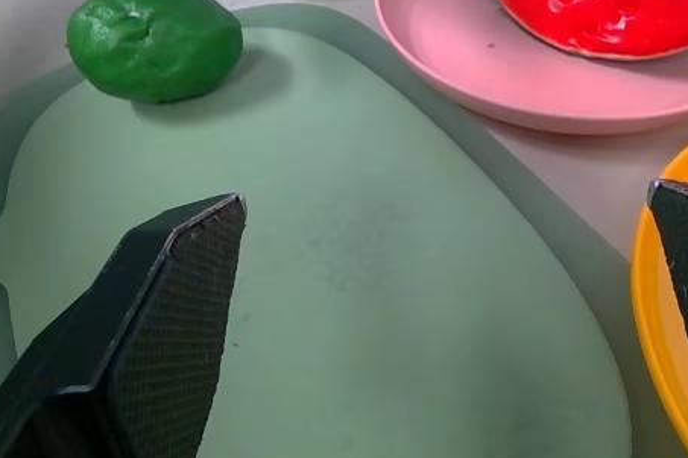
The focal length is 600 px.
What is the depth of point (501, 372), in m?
0.181
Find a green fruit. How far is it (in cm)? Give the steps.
Position in the image: (149, 43)
Edge pixels: (67, 43), (242, 43)
Span in the image = 242 − 67 = 175 px
Real span ≈ 7.1 cm
Distance from the camera = focal length × real span ÷ span in the image = 600 × 7.1 ÷ 175 = 24.3 cm
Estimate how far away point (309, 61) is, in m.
0.291
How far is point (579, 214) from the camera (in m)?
0.223
